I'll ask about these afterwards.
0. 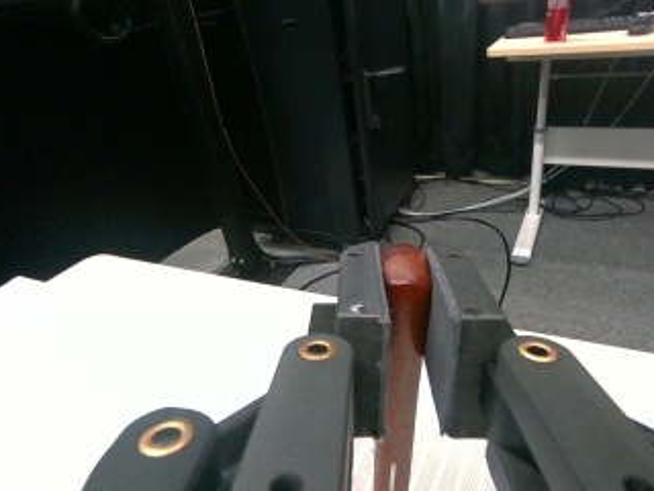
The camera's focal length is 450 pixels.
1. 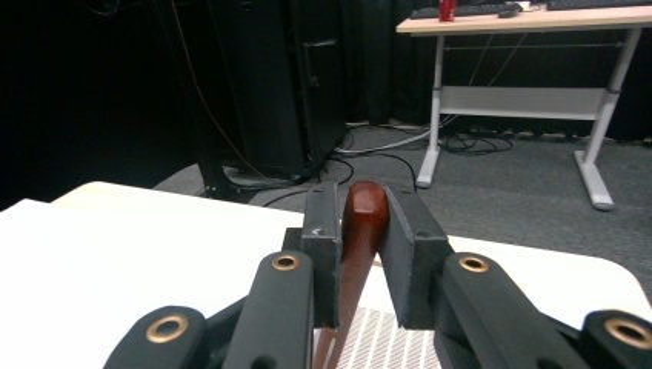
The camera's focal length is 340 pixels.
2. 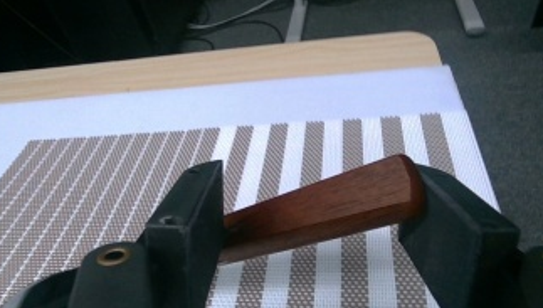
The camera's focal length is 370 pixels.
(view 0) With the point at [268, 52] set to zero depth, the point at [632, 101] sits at 1.0 feet.
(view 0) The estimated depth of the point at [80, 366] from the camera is 1.4 feet.
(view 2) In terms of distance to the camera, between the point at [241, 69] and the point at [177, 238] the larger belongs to the point at [241, 69].
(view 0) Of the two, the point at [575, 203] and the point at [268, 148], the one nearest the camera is the point at [268, 148].
